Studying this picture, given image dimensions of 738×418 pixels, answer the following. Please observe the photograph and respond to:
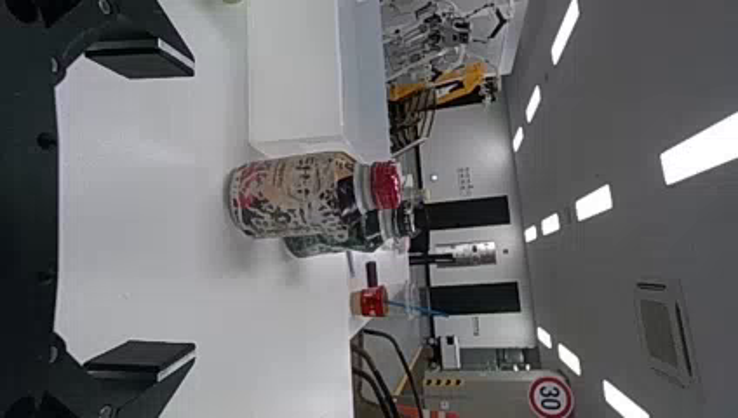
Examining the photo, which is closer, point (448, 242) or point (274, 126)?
point (274, 126)

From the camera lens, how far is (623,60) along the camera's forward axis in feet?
12.16

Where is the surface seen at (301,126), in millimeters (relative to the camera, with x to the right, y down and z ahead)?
(-87, -96, 449)

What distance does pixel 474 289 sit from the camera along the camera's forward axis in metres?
9.87

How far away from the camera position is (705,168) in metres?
2.58

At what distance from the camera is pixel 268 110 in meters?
0.47

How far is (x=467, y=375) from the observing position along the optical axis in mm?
7505

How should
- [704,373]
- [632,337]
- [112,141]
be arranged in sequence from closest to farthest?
1. [112,141]
2. [704,373]
3. [632,337]

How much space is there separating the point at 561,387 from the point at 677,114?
2.87m

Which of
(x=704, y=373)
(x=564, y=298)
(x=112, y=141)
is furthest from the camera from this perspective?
(x=564, y=298)

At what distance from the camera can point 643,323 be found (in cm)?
368.6

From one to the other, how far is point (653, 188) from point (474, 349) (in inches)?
292.23

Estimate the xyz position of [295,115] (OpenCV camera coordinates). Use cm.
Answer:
(-9.6, -11.0, 45.4)

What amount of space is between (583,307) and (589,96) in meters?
3.03

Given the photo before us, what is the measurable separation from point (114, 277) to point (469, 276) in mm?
10160

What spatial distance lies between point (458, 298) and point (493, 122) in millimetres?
4701

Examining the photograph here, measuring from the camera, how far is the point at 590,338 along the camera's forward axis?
17.488 feet

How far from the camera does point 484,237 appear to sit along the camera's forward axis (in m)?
9.92

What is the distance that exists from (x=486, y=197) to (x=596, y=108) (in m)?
5.39

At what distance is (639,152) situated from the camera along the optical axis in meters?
3.56

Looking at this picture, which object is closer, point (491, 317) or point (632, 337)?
point (632, 337)

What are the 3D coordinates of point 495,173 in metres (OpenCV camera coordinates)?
(3.128, -0.884, 9.834)
